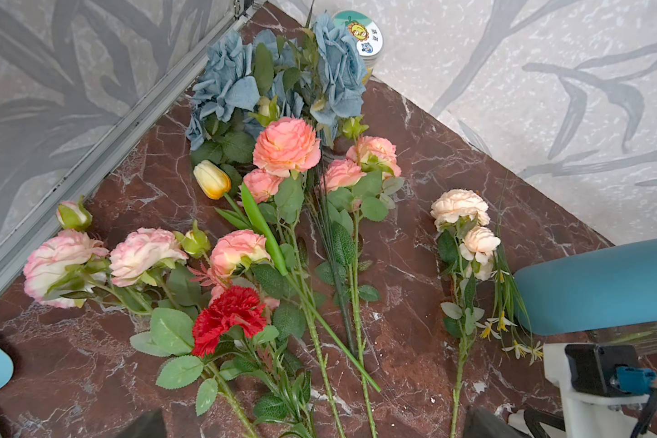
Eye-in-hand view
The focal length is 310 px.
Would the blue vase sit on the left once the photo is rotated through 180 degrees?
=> Yes
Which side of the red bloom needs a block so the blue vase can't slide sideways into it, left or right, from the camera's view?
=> Right
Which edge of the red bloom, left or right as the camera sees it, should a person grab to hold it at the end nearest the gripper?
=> Right
